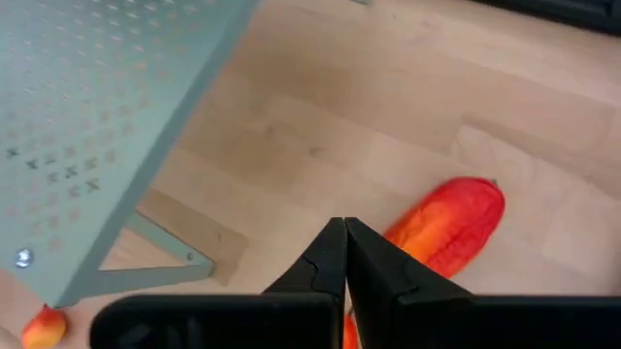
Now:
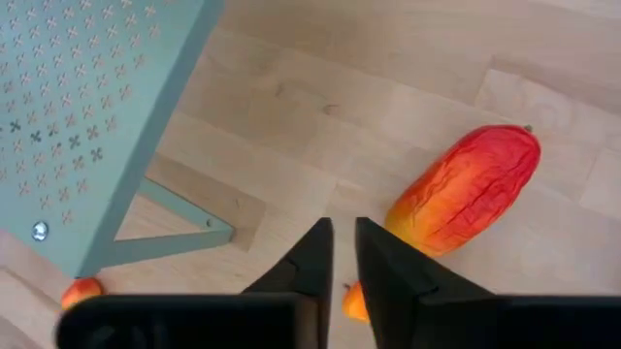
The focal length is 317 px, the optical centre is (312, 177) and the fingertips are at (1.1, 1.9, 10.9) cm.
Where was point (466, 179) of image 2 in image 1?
[439, 226]
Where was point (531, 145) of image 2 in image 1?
[497, 198]
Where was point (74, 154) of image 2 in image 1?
[69, 183]
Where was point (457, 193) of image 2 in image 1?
[431, 238]
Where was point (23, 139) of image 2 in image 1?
[19, 166]
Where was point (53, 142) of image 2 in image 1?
[49, 171]
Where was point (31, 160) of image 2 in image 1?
[24, 187]
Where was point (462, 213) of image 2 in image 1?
[435, 257]
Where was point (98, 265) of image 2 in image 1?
[79, 294]
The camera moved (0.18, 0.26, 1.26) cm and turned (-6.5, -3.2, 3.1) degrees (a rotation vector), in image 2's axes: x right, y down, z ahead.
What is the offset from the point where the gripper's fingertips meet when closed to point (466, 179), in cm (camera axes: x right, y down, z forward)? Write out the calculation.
In image 1: (439, 226)
Lens distortion: small
Without the rotation = (439, 226) rotated by (6.5, 3.2, -3.1) degrees = (460, 183)
Shift in x = 460 − 466 = -6 px, too small to triangulate
Depth by eye ≈ 20.3 cm
Right of the camera ≈ 10.0 cm
Down from the camera ≈ 0.2 cm
From the fingertips = (right, down, depth) − fingertips = (10.0, 0.2, 20.3) − (1.1, 1.9, 10.9) = (8.9, -1.7, 9.4) cm
Between the fingers? no
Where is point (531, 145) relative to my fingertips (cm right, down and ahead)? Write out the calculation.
In image 1: (497, 198)
Lens distortion: small
Without the rotation = (497, 198) rotated by (6.5, 3.2, -3.1) degrees = (522, 151)
Shift in x = 522 − 531 = -9 px, too small to triangulate
Depth by eye ≈ 20.1 cm
Right of the camera ≈ 14.1 cm
Down from the camera ≈ -2.0 cm
From the fingertips = (right, down, depth) − fingertips = (14.1, -2.0, 20.1) − (1.1, 1.9, 10.9) = (13.0, -3.9, 9.2) cm
Between the fingers? no
